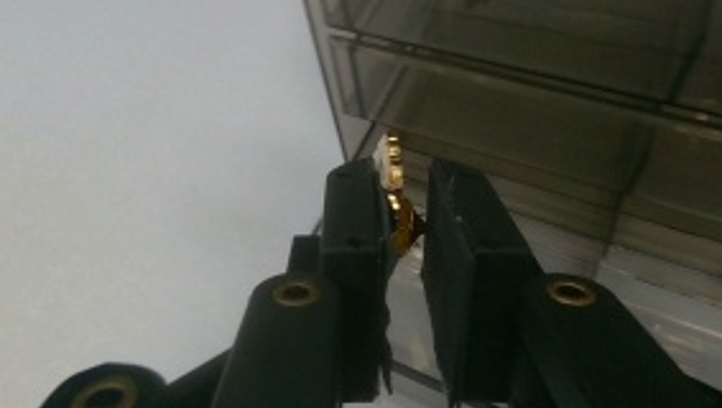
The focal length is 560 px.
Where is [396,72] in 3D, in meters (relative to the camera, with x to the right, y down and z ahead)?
(0.009, -0.033, 0.139)

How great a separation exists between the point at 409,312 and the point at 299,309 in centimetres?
10.8

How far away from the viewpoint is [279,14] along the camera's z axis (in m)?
0.25

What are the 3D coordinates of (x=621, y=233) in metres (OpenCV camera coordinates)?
(0.074, 0.008, 0.160)

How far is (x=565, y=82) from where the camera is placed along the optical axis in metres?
0.12

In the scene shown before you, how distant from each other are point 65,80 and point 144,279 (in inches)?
4.64

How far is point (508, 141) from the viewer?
143 mm

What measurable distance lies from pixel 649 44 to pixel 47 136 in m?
0.23

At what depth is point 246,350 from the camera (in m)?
0.06

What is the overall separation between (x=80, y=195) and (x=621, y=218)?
0.19 meters

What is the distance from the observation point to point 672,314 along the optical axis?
6.35 inches

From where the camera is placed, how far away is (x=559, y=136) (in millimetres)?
133

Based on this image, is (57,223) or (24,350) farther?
(57,223)

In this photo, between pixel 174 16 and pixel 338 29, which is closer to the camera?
pixel 338 29

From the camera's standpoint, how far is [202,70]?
23.9 centimetres

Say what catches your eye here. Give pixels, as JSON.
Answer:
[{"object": "small gold metal knob", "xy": [396, 215]}]

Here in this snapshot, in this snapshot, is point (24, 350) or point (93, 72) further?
point (93, 72)

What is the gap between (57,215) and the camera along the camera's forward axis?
20.8 cm
